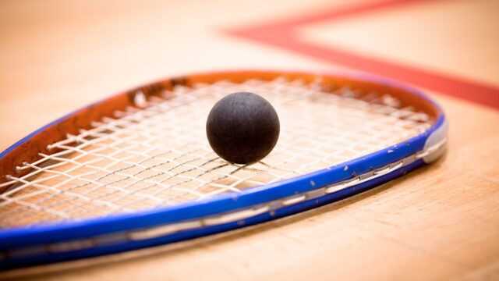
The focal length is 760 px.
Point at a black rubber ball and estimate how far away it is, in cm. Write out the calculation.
Location: (242, 128)
Opposite edges: (206, 133), (278, 122)
Span in the image = sqrt((278 - 206)**2 + (133 - 122)**2) = 73 px
True span ~ 4.0 cm
Depth = focal length * true span / span in the image = 760 * 4.0 / 73 = 41.6 cm
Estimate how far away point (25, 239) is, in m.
0.354
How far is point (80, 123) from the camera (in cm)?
49.5
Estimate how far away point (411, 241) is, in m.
0.386
